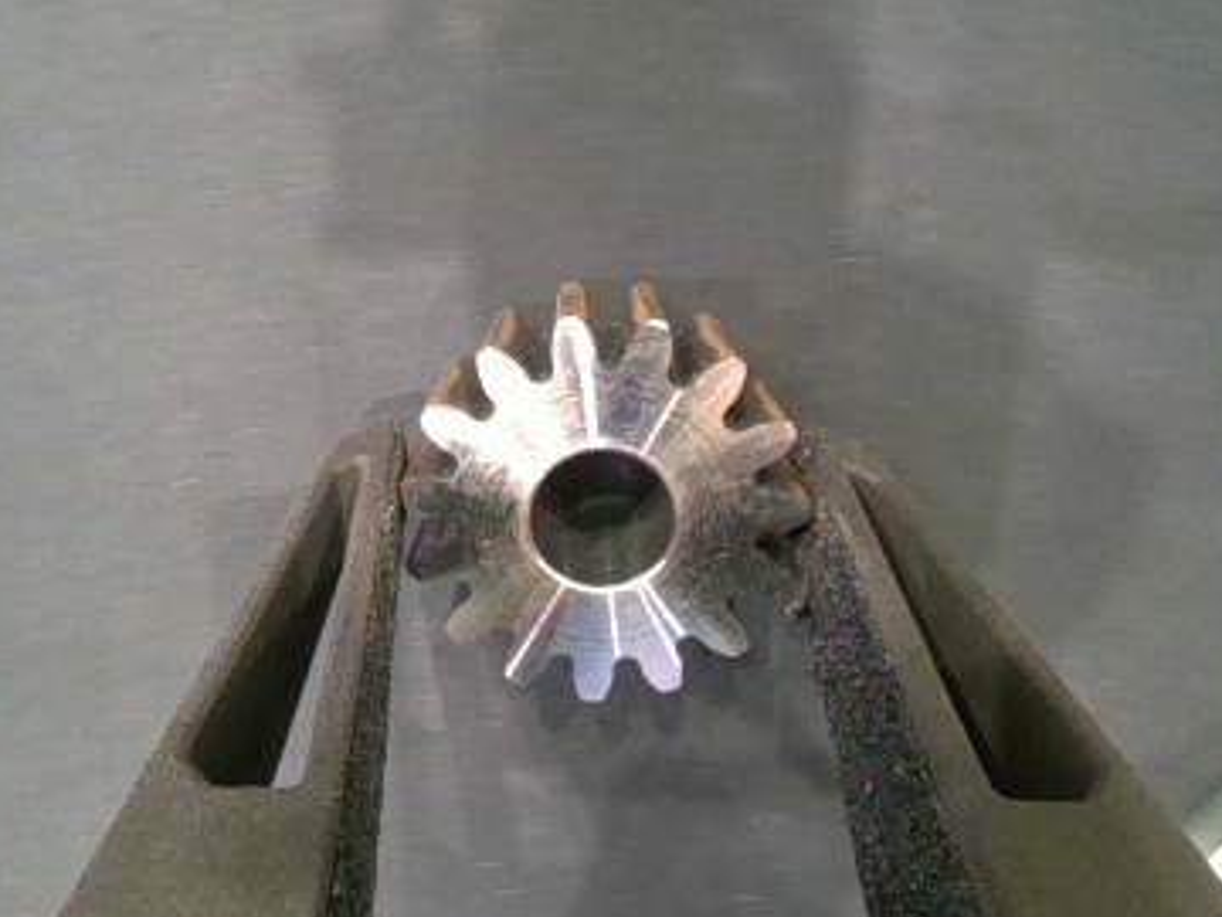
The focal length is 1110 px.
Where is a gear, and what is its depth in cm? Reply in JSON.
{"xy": [588, 429], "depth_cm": 11.7}
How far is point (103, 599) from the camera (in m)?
0.15
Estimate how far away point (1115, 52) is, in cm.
12.1
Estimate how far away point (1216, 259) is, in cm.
12.7
